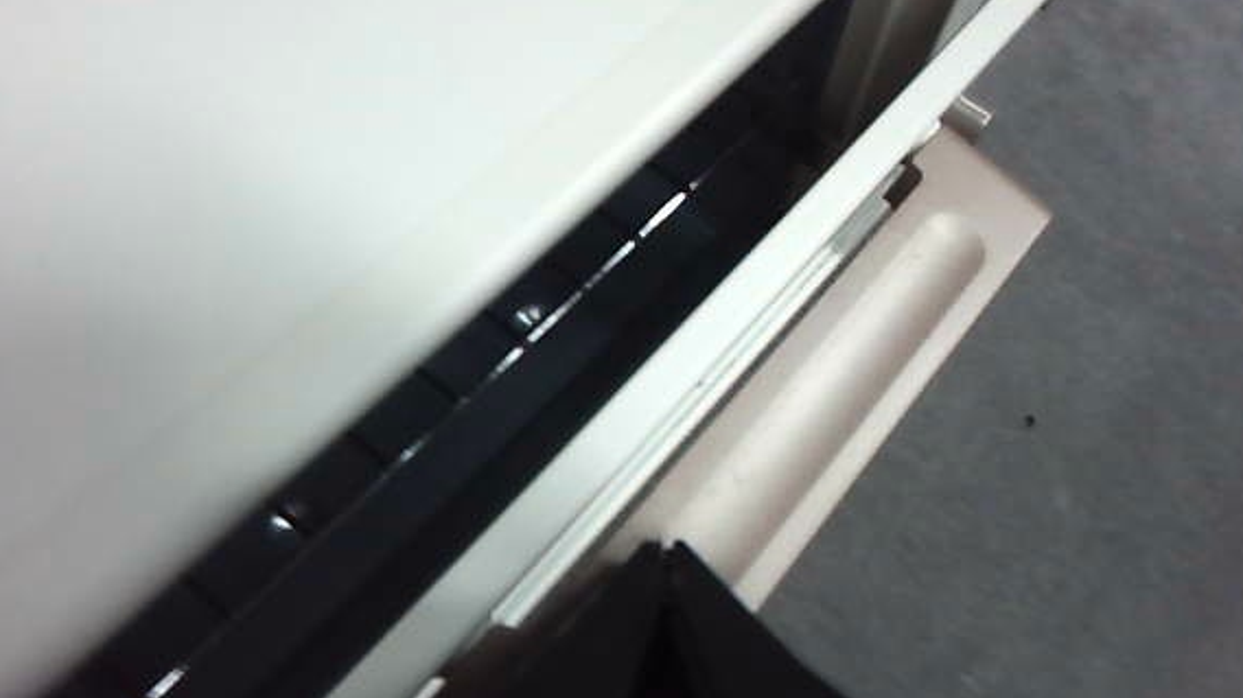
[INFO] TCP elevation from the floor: 18 cm
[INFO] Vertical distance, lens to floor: 31 cm
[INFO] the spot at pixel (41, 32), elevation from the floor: 20 cm
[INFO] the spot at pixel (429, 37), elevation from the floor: 20 cm
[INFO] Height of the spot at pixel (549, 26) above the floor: 20 cm
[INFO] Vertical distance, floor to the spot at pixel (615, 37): 20 cm
